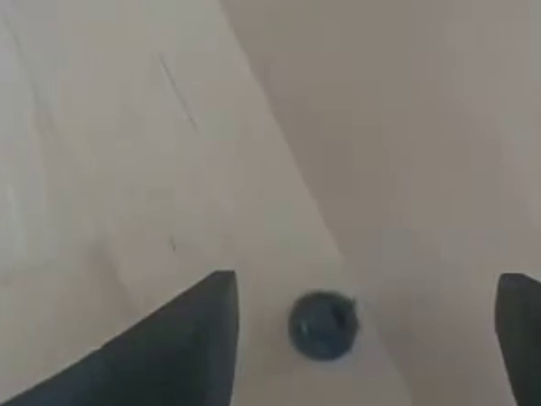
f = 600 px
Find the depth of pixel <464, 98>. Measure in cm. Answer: 14.7 cm
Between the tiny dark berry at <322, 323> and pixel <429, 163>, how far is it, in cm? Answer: 4.7 cm
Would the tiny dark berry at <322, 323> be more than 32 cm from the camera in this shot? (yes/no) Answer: No
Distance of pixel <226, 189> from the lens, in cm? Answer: 14.3 cm
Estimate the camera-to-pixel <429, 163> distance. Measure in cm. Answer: 14.4 cm
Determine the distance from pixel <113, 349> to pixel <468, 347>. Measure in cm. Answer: 9.1 cm
